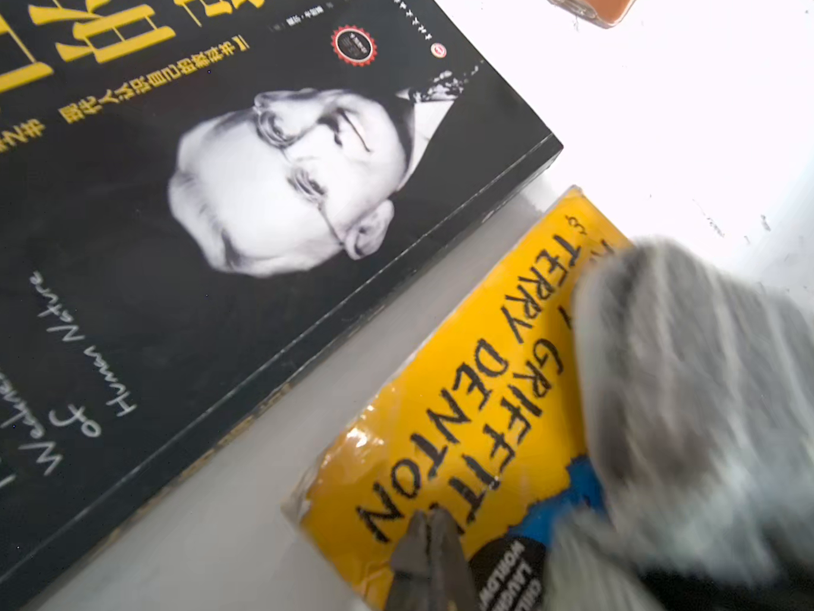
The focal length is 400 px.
Q1. A crop window starts centred on the image; to bring it closer to the grey knitted cloth located at (722, 385), should it slide left or right?
A1. Right.

Q2. Pushed sideways the long way to the frame's border, which border does the black book located at (104, 231) hit, right or left?
A2. Right.

Q3. If this photo were printed on thin paper and viewed from the front, which side would the grey knitted cloth located at (722, 385) be on, left or right?
A3. Right.

